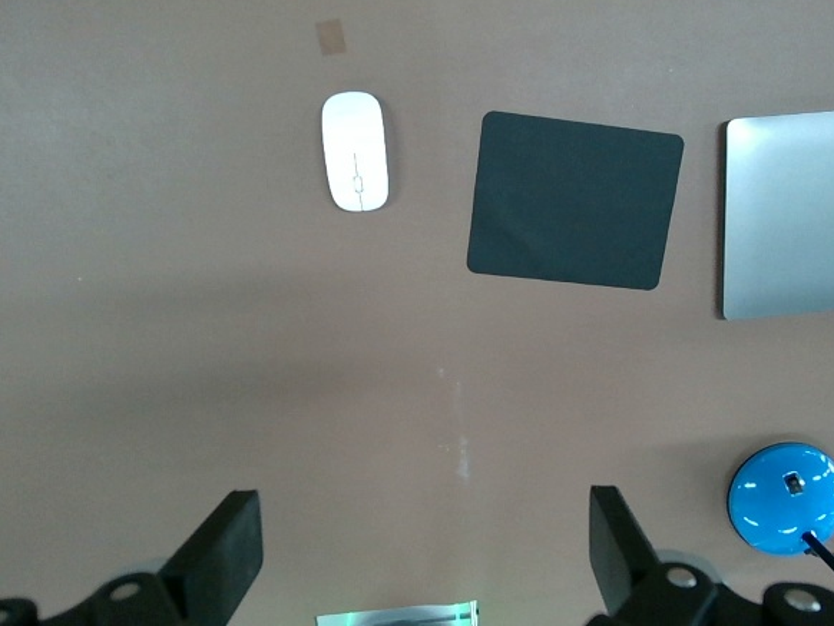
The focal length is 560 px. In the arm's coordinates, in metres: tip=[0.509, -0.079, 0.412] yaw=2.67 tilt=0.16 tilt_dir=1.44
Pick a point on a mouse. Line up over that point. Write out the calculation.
Mouse: at (351, 113)
Spot straight below the gripper: (430, 254)
Offset right in the picture ≈ -0.071 m
Offset up in the picture ≈ 0.139 m
Picture right, in the arm's axes = (cos(yaw), sin(yaw)) = (cos(2.67), sin(2.67)) = (-0.891, 0.454)
Picture up, in the arm's axes = (-sin(yaw), cos(yaw)) = (-0.454, -0.891)
Move = offset right * picture right + offset up * picture up = -0.071 * (-0.891, 0.454) + 0.139 * (-0.454, -0.891) = (0.000, -0.156) m
Goal = tip + move = (0.509, -0.079) + (0.000, -0.156) = (0.509, -0.235) m
Distance to move = sqrt(0.000^2 + (-0.156)^2) = 0.156 m
Lined up already (within 0.02 m)? 0.156 >= 0.02, so no
